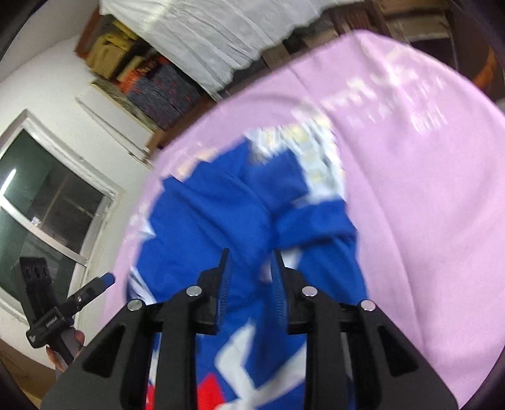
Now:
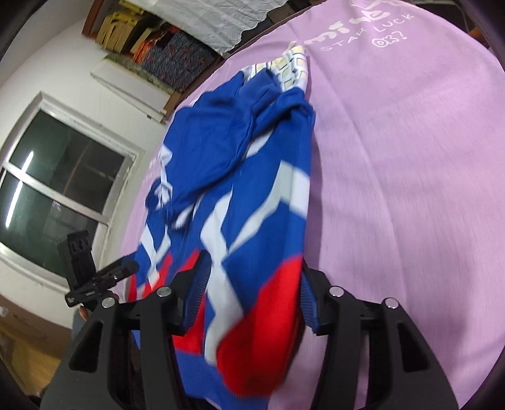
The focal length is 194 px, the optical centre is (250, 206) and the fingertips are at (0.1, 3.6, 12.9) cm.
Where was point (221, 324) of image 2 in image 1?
out of view
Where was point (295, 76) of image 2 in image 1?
[329, 171]
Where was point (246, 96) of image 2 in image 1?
[262, 187]
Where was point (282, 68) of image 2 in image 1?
[304, 147]
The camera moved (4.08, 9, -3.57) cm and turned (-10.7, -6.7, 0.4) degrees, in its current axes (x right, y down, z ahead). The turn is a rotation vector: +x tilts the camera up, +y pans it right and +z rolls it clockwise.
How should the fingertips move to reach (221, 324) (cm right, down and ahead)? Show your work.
In image 1: out of view, so can't triangulate
Depth by eye: about 11.9 cm
Right of the camera: about -2.1 cm
Down from the camera: about 8.4 cm
Offset = (right, down, depth) - fingertips = (-2.1, 8.4, 11.9) - (0.1, 3.6, 12.9) = (-2.2, 4.8, -1.0) cm
Between the fingers? no
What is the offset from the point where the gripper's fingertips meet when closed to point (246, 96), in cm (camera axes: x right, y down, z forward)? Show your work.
In image 1: (262, 187)
Lens distortion: too large to triangulate
Depth by eye: about 22.4 cm
Right of the camera: about -0.4 cm
Down from the camera: about -14.3 cm
Offset = (right, down, depth) - fingertips = (-0.4, -14.3, 22.4) - (0.1, 3.6, 12.9) = (-0.5, -17.9, 9.5) cm
Between the fingers? no
